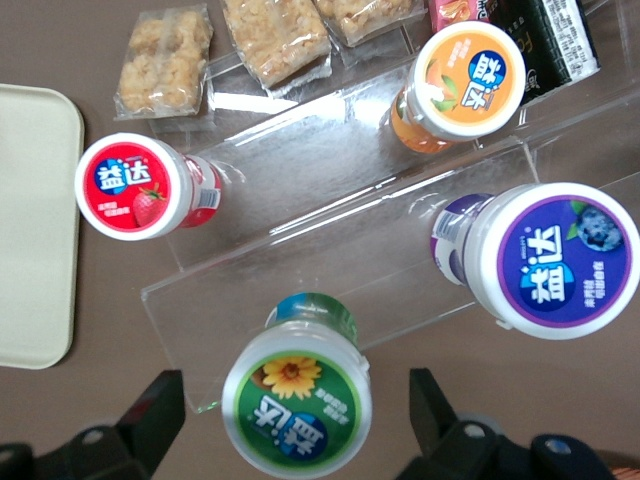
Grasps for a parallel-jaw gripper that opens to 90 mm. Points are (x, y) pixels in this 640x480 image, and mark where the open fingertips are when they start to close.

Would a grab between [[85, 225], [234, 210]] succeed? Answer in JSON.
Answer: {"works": true}

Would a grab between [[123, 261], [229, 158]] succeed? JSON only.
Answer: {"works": true}

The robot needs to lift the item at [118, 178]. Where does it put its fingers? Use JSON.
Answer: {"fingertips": [[150, 254], [160, 125]]}

